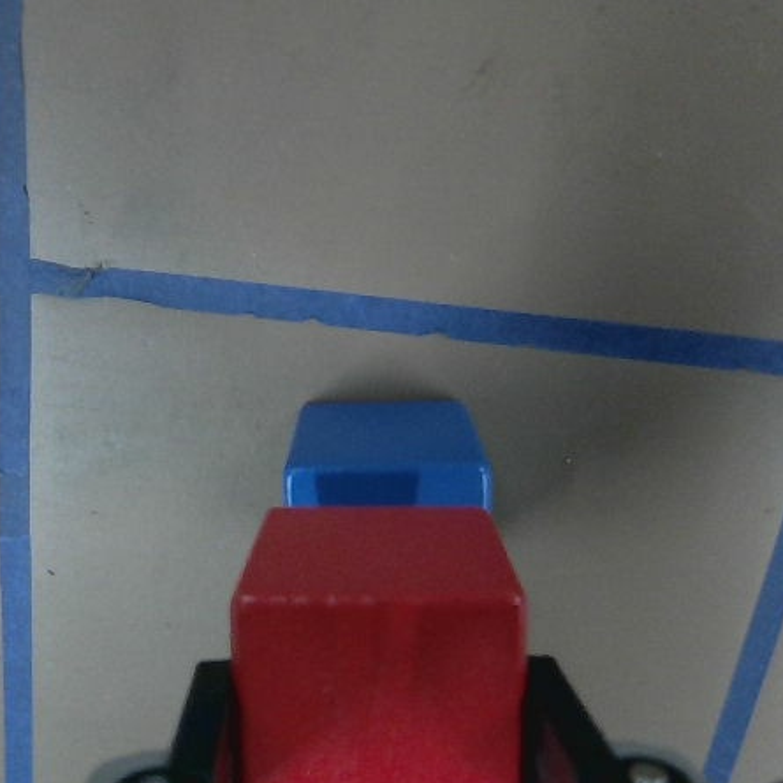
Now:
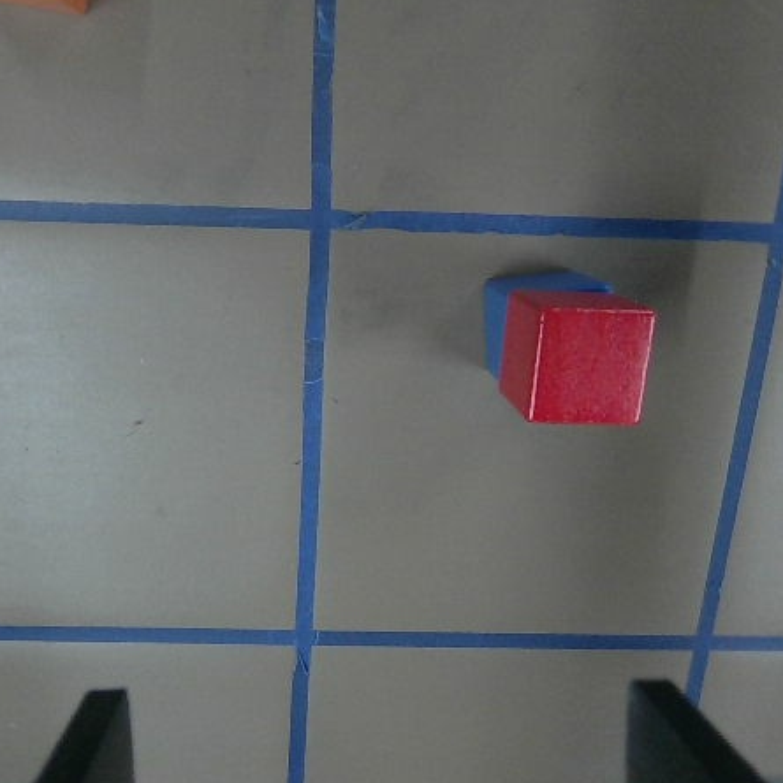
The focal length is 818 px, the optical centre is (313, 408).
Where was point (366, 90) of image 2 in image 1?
[86, 49]
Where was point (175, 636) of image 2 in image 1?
out of view
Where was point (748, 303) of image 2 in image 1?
[775, 482]
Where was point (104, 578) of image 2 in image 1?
out of view
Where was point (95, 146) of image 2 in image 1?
out of view
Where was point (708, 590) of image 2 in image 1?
out of view
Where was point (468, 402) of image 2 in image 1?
hidden
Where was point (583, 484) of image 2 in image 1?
hidden
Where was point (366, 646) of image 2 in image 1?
out of view
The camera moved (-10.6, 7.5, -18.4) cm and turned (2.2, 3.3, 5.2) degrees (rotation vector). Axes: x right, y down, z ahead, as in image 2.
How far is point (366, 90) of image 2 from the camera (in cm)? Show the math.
In image 1: (86, 49)
Lens distortion: small
Without the rotation = (86, 49) rotated by (-2.2, -3.3, -5.2) degrees = (8, 104)
Shift in x = 8 − 366 = -358 px
Pixels from centre = 8 − 313 = -305 px
Depth = (focal length × move right − pixels from centre × move ahead) / shift = (818 × (-10.6) − (-305) × (-18.4)) / (-358) = (-8670.8 − 5612) / (-358) = -14282.8 / (-358) = 39.9 cm
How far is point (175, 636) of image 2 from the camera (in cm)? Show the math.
In image 1: out of view, so can't triangulate
Depth ≈ 47.7 cm
